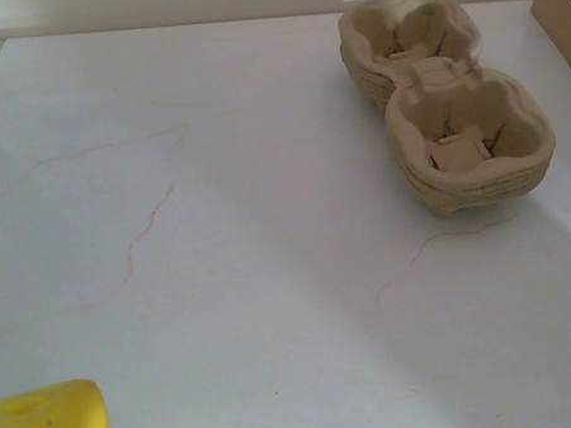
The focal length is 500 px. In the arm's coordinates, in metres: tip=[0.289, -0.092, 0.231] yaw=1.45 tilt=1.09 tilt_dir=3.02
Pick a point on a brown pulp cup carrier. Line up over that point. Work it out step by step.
Brown pulp cup carrier: at (472, 140)
Going straight down, the gripper lands: below the picture
Error right in the picture ≈ 0.096 m
Error up in the picture ≈ 0.250 m
Picture right, in the arm's axes = (cos(yaw), sin(yaw)) = (cos(1.45), sin(1.45)) = (0.121, 0.993)
Picture up, in the arm's axes = (-sin(yaw), cos(yaw)) = (-0.993, 0.121)
Move = error right × picture right + error up × picture up = 0.096 × (0.121, 0.993) + 0.250 × (-0.993, 0.121) = (-0.237, 0.126) m
Goal = tip + move = (0.289, -0.092) + (-0.237, 0.126) = (0.052, 0.034) m
Length of the move = √((-0.237)² + 0.126²) = 0.268 m
Lined up before moving (within 0.02 m)? 0.268 ≥ 0.02, so no
